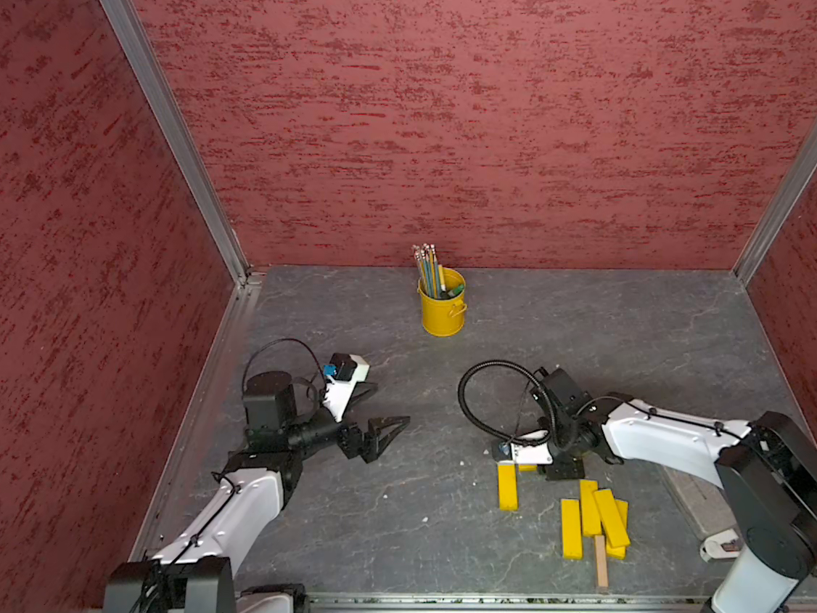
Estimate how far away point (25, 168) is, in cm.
66.8
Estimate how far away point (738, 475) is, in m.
0.479
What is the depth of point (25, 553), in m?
0.670
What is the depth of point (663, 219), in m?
1.151
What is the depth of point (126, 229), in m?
0.868
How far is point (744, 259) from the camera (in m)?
1.227
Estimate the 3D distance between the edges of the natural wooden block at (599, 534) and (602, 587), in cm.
7.5
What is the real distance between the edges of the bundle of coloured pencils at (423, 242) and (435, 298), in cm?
11.4
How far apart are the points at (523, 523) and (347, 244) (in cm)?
72.3
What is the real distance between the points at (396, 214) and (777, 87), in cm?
75.9
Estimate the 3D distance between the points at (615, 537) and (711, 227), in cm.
71.9
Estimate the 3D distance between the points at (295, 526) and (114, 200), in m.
0.599
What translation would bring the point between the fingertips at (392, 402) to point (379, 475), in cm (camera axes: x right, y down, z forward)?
-3.7, 14.1, 8.6
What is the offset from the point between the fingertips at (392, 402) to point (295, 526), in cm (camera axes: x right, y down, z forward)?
-16.6, 20.9, 3.4
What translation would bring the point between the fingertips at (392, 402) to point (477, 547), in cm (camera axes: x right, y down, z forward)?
13.4, 23.5, 1.0
